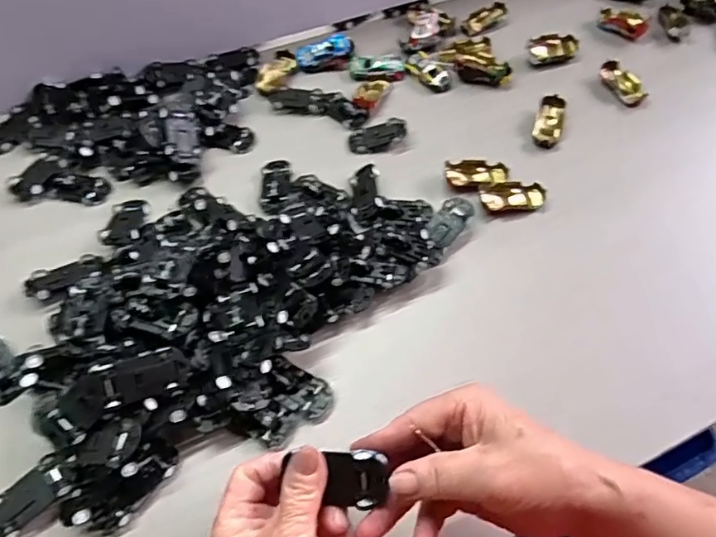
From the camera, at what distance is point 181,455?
0.42 meters

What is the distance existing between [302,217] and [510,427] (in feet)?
0.92

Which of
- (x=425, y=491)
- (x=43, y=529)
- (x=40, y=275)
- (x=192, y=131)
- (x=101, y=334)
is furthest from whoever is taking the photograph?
(x=192, y=131)

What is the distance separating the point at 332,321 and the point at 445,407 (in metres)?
0.16

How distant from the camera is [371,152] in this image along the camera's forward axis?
0.58 metres

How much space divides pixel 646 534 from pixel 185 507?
0.30 metres

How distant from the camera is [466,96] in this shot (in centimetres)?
61.0

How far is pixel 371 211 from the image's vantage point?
1.697 ft

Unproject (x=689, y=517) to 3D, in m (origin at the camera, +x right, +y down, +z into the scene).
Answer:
(0.177, 0.132, 0.286)

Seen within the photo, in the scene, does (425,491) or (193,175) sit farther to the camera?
(193,175)

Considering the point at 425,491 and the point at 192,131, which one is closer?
the point at 425,491

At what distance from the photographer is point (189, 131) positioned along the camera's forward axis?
1.839 feet

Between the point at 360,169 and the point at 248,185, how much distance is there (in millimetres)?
113

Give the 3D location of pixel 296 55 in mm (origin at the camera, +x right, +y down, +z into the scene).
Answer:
(-70, -249, 641)

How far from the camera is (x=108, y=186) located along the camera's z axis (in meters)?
0.57

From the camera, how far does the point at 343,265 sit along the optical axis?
460 millimetres

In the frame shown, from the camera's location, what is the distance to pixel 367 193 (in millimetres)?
524

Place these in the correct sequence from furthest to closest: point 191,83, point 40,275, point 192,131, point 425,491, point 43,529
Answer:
1. point 191,83
2. point 192,131
3. point 40,275
4. point 43,529
5. point 425,491

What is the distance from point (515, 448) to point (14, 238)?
0.49 meters

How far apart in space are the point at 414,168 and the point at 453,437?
12.03 inches

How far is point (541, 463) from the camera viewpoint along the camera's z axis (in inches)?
11.31

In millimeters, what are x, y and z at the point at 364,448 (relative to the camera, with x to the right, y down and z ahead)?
(5, 104, 326)

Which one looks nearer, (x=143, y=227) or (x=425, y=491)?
(x=425, y=491)
